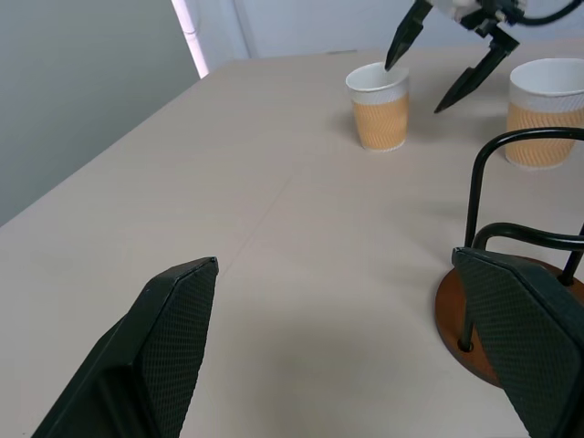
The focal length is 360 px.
[request] The spot at pixel (328, 283) closer than 60 cm to the lens?
[reply] yep
[request] From this vantage point, how far off is the spot at pixel (571, 151), in centimeters?
[reply] Looks like 34.1 cm.
[request] What depth does the camera see the spot at pixel (172, 223) at, in centimeters?
[reply] Around 39.9 cm.
[request] What's the depth of the spot at pixel (387, 228) in this frame, in centimeters?
[reply] Depth: 32.0 cm.
[request] Which sits further from the lens, the spot at pixel (568, 418) or the spot at pixel (493, 41)?
[reply] My answer is the spot at pixel (493, 41).
[request] How long would a straight line from the spot at pixel (328, 283) to the spot at pixel (172, 223) be, in centimeters?
[reply] About 20.1 cm apart.
[request] If I'm looking through this camera, how far away is the spot at pixel (582, 310), in centimeters?
[reply] Roughly 6.5 cm from the viewpoint.
